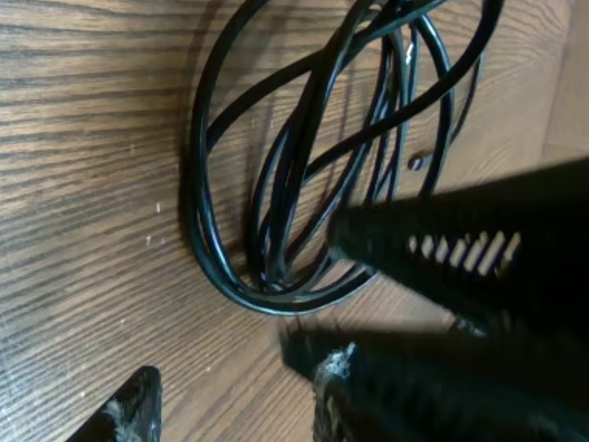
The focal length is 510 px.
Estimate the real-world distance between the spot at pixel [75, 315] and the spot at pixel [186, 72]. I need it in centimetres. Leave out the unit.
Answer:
8.1
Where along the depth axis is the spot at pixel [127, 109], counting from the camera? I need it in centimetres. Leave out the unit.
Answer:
13.8
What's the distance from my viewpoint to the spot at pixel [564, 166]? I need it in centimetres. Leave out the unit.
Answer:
14.9
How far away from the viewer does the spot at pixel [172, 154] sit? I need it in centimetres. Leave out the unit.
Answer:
15.8
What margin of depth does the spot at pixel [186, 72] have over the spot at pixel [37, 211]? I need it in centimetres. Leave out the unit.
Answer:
3.3
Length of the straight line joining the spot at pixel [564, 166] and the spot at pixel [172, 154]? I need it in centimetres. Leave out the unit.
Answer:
11.5
